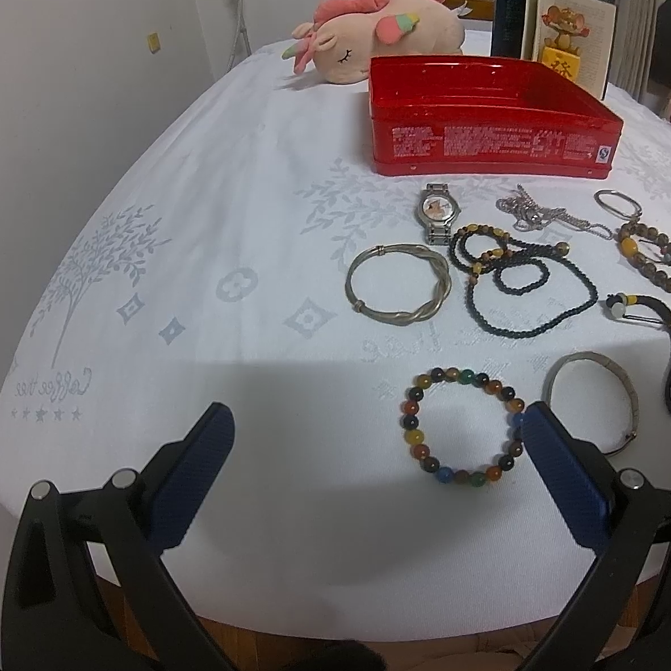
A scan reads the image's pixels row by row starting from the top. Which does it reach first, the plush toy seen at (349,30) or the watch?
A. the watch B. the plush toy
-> B. the plush toy
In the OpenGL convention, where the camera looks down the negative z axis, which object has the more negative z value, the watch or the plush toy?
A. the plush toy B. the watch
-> A. the plush toy
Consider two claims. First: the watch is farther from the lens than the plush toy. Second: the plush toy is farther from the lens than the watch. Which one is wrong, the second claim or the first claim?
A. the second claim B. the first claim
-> B. the first claim
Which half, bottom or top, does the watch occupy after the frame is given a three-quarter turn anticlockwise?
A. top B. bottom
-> B. bottom
